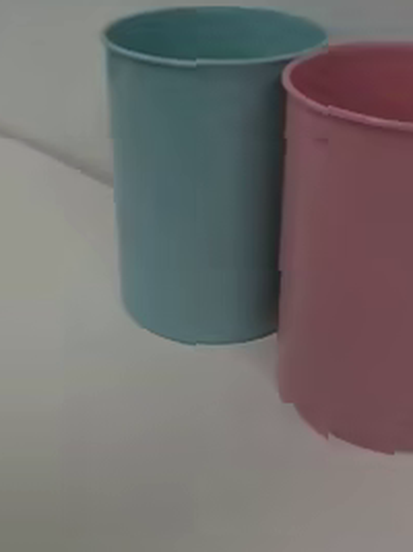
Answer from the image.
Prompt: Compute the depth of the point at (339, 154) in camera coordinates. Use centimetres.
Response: 44.3 cm

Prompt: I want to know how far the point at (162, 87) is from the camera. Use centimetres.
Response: 52.2 cm

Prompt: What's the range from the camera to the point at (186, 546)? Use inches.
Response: 18.0 in

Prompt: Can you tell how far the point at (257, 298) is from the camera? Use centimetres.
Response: 61.3 cm

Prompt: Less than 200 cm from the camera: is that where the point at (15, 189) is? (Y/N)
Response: Y

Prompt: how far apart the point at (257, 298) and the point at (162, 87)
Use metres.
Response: 0.177 m

